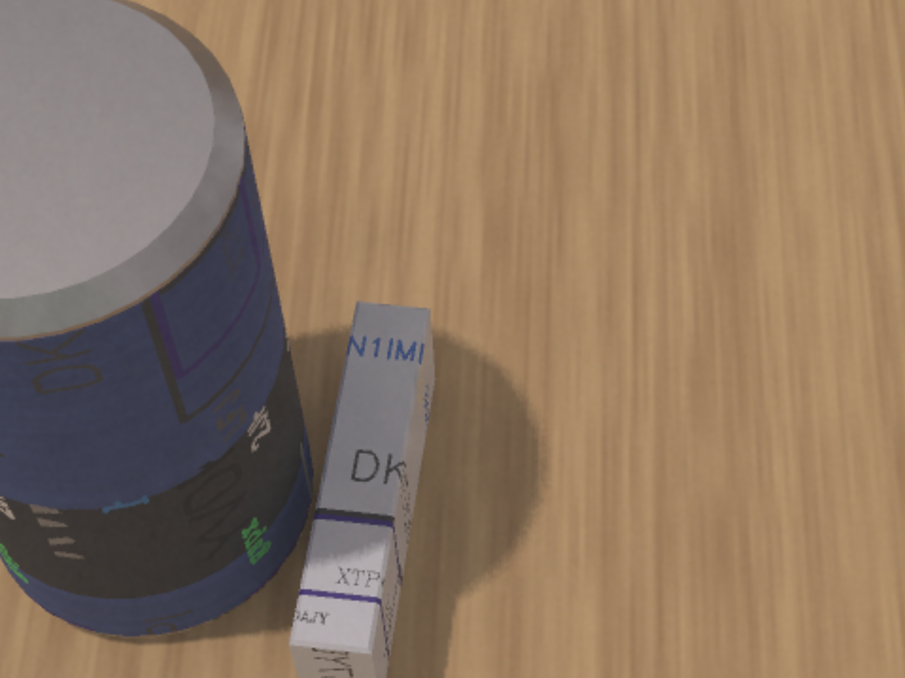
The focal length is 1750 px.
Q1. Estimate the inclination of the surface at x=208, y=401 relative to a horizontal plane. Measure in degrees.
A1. 90

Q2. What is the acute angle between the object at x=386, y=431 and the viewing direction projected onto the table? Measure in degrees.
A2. 10

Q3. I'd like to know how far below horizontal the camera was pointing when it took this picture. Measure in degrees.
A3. 59

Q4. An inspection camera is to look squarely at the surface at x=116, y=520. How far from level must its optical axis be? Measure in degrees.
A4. 0

